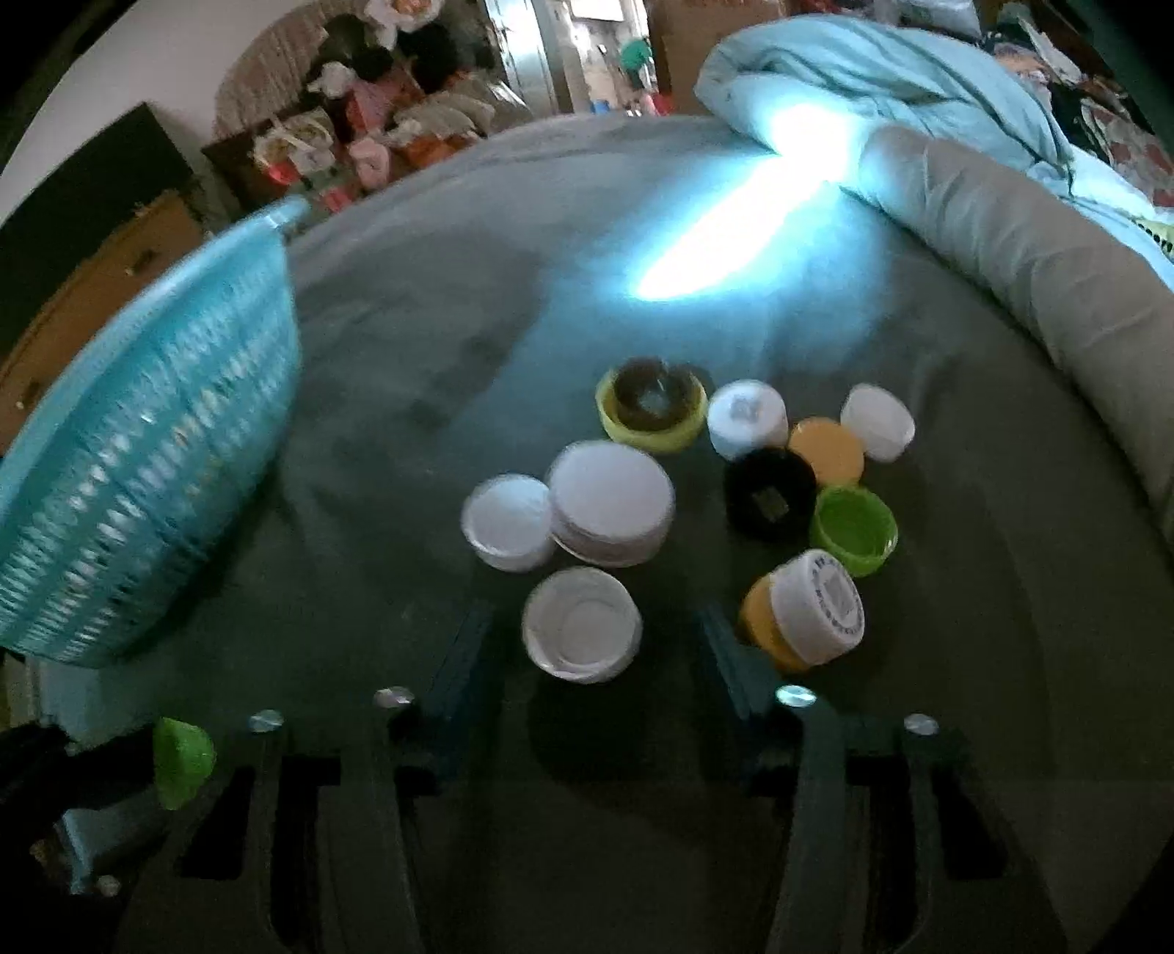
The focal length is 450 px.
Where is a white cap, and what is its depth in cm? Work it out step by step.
Pixel: (582, 624)
Edges: (522, 612), (641, 637)
Apparent size = √((641 - 522)² + (637 - 612)²) = 122 px
Real size ≈ 3.3 cm
Distance = focal length · real size / apparent size = 450 · 3.3 / 122 = 12.2 cm
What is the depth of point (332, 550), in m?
0.154
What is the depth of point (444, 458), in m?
0.177
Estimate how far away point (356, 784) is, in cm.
5.3
